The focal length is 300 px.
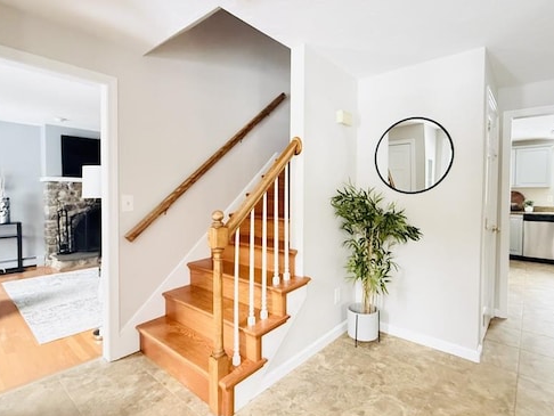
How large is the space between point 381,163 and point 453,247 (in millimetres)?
903

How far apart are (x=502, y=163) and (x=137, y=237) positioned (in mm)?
3399

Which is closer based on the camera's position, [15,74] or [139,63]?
[139,63]

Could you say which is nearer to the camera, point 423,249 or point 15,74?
point 423,249

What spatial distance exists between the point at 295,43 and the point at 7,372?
120 inches

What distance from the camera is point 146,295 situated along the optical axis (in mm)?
2467

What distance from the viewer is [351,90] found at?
264cm

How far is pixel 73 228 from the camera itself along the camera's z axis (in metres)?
5.42

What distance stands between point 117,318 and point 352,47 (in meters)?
2.63

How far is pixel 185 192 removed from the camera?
2.66 meters

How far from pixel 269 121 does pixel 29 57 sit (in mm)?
2098

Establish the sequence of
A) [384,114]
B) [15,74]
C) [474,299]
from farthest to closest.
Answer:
[15,74] → [384,114] → [474,299]

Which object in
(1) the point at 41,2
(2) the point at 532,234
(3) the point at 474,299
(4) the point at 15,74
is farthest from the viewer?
(2) the point at 532,234

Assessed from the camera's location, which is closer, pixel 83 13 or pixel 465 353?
pixel 83 13

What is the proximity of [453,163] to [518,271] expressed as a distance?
3722 millimetres

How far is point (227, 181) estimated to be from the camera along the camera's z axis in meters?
3.02

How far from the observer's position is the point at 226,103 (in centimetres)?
295

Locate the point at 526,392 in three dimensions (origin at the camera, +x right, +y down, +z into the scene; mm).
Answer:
(1577, 1164, 1809)

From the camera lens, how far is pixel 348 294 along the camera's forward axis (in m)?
2.71

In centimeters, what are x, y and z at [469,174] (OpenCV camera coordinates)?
(146, -25, 215)

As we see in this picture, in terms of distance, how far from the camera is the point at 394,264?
2.56 metres

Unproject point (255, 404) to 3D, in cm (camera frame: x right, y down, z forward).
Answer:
(-12, 115, 180)

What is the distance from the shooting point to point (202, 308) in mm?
2218
